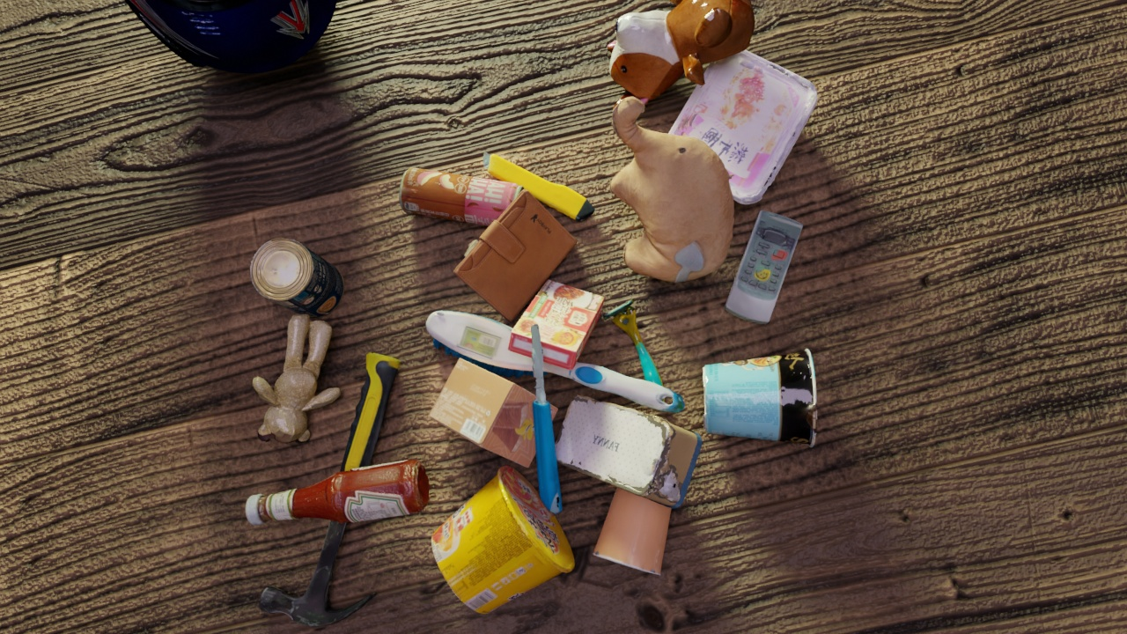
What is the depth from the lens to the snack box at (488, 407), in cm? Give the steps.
Edges: (434, 403), (535, 454)
True span across the view ≈ 12.8 cm
Span in the image = √((535 − 434)² + (454 − 403)²) = 113 px
Focal length ≈ 810 px
Distance = focal length × true span / span in the image = 810 × 12.8 / 113 = 91.8 cm
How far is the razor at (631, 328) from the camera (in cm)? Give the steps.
Edges: (626, 300), (657, 384)
True span across the view ≈ 10.7 cm
Span in the image = √((657 − 626)² + (384 − 300)²) = 90 px
Distance = focal length × true span / span in the image = 810 × 10.7 / 90 = 96.3 cm
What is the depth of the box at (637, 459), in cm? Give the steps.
Edges: (562, 423), (693, 472)
True span across the view ≈ 15.3 cm
Span in the image = √((693 − 562)² + (472 − 423)²) = 140 px
Distance = focal length × true span / span in the image = 810 × 15.3 / 140 = 88.5 cm
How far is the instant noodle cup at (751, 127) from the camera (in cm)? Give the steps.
Edges: (808, 80), (736, 202)
True span across the view ≈ 17.4 cm
Span in the image = √((808 − 736)² + (202 − 80)²) = 142 px
Distance = focal length × true span / span in the image = 810 × 17.4 / 142 = 99.3 cm
